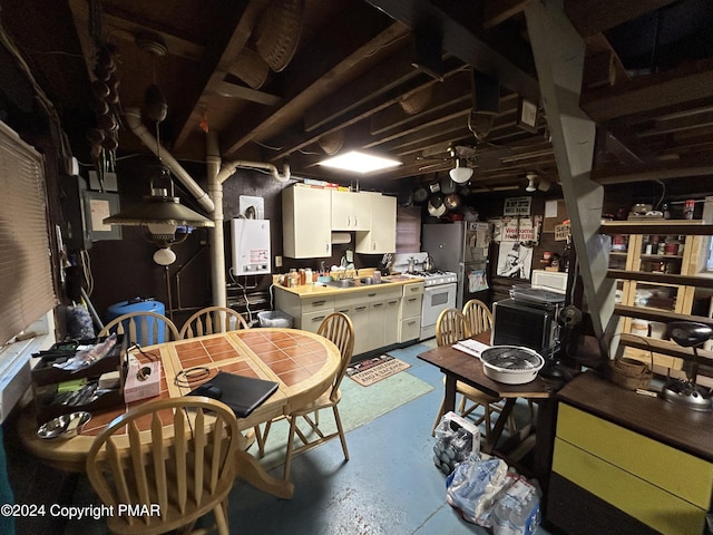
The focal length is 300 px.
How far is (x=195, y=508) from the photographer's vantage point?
114 centimetres

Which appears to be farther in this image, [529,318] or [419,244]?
[419,244]

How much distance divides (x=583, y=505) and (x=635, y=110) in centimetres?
172

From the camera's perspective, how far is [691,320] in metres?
1.38

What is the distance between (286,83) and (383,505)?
2.37 m

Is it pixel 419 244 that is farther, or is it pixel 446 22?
pixel 419 244

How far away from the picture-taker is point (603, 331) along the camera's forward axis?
151cm

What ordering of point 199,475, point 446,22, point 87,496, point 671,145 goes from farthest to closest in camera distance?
point 671,145
point 87,496
point 199,475
point 446,22

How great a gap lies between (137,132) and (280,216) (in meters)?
1.62

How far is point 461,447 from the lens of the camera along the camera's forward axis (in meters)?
1.79

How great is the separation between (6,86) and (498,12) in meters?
2.06

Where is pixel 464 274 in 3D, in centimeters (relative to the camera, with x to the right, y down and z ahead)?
(157, 11, 434)

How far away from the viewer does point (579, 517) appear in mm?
1400

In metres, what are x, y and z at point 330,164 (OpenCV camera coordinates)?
(-0.26, -1.04, 3.00)

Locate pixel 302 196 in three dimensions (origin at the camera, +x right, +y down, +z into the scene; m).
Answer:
(-0.60, -0.79, 3.32)

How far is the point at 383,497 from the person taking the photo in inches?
66.3

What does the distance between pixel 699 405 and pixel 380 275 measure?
9.69 feet

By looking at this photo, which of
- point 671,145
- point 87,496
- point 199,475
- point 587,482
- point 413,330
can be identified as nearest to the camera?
point 199,475

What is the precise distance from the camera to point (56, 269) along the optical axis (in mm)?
1842

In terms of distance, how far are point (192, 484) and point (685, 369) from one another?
2.44 meters

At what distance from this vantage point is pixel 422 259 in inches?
183

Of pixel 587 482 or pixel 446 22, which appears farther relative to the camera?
pixel 587 482

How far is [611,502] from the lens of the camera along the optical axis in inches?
51.5
